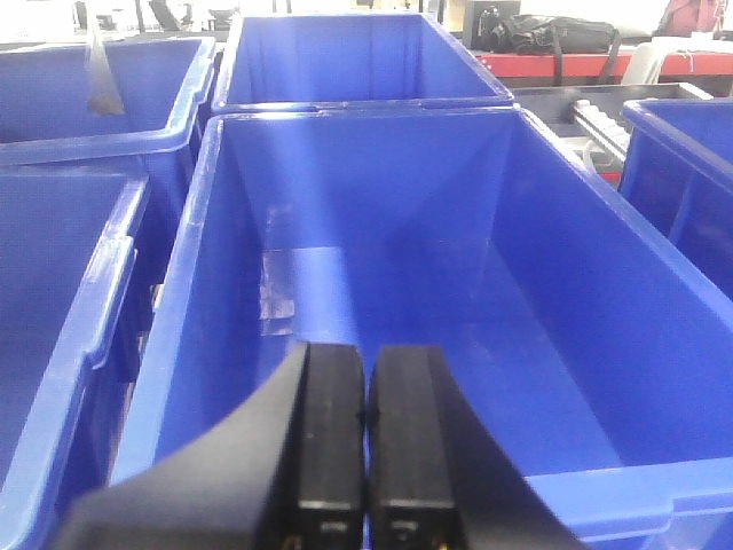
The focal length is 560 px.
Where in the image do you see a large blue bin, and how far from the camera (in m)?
(183,343), 0.326 m

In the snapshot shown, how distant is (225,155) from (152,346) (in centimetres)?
30.6

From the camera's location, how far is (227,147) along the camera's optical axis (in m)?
0.59

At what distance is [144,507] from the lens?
0.06 metres

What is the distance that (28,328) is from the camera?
55.7 cm

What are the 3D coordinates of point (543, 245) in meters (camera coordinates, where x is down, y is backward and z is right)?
(-0.005, -0.572, 0.192)

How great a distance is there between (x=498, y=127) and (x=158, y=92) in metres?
0.48

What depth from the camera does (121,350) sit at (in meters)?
0.38

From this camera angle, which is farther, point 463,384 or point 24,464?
point 463,384

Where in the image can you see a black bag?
[551, 32]

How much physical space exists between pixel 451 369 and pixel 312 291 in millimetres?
180

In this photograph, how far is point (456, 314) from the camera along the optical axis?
0.60 m

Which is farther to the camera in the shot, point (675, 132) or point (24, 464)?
point (675, 132)

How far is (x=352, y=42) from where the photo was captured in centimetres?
105.7

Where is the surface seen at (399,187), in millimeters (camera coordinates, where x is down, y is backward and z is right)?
(-75, -664, 54)

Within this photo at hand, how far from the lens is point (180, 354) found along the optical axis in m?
0.32

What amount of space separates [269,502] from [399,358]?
0.174 feet

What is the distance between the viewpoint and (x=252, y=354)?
1.785ft

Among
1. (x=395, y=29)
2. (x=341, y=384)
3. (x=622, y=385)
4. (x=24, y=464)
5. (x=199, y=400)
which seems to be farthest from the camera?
(x=395, y=29)
